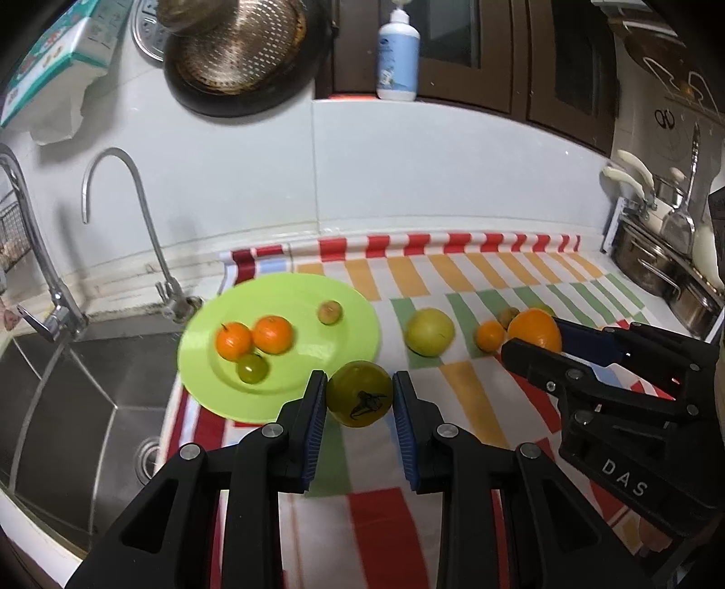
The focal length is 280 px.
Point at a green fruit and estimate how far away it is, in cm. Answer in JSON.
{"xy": [429, 332], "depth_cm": 25.8}
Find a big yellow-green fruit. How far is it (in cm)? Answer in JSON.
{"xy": [361, 389], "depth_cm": 10.8}
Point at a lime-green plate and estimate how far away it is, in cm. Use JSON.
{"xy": [293, 297], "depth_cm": 34.5}
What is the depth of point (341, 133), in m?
0.330
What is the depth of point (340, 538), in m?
0.145
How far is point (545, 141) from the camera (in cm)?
35.6
